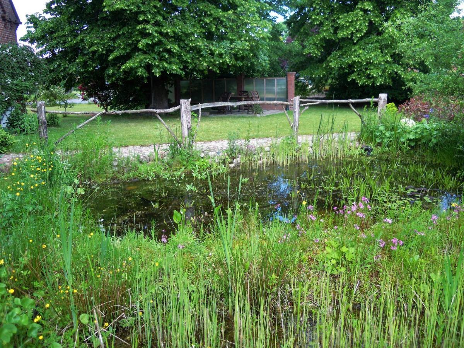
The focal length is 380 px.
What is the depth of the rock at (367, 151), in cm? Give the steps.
Edge pixels: (362, 145), (370, 154)
Real size ≈ 28.4 cm
Apparent size = √((370 − 362)² + (154 − 145)²) = 12 px
Depth = focal length × real size ÷ apparent size = 380 × 28.4 ÷ 12 = 899.3 cm
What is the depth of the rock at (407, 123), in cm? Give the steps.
Edge pixels: (400, 120), (415, 124)
Real size ≈ 37.9 cm
Apparent size = √((415 − 400)² + (124 − 120)²) = 16 px
Depth = focal length × real size ÷ apparent size = 380 × 37.9 ÷ 16 = 900.1 cm
